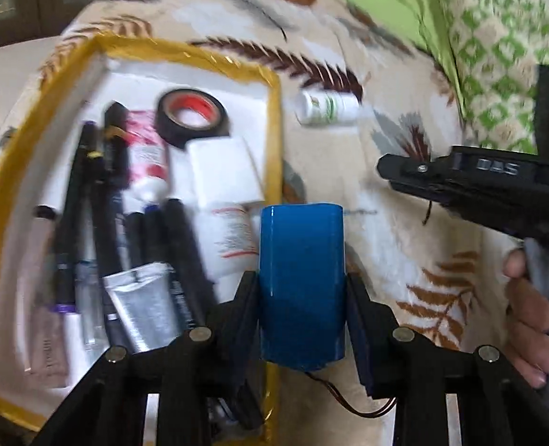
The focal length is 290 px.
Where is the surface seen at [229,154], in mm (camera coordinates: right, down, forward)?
(-33, -48, 203)

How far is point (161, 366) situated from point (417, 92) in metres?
0.428

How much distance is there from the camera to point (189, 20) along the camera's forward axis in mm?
300

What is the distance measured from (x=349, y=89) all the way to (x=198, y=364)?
326mm

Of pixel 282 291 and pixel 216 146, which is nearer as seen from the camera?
pixel 282 291

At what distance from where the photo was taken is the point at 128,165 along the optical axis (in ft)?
0.611

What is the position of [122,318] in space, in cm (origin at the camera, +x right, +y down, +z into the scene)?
(-8.6, 5.5, 14.2)

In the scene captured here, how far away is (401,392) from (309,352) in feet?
0.156

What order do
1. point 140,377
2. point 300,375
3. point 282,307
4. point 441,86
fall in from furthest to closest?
point 441,86 > point 300,375 > point 282,307 > point 140,377

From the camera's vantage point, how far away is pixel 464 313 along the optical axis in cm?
21.0

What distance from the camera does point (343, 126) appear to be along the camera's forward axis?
0.931ft

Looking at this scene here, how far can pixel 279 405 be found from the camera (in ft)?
0.532

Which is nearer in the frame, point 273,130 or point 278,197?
point 278,197

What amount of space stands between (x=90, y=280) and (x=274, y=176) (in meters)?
0.142

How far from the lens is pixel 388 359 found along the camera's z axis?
0.071 meters

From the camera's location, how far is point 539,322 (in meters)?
0.102

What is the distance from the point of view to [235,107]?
0.847 feet
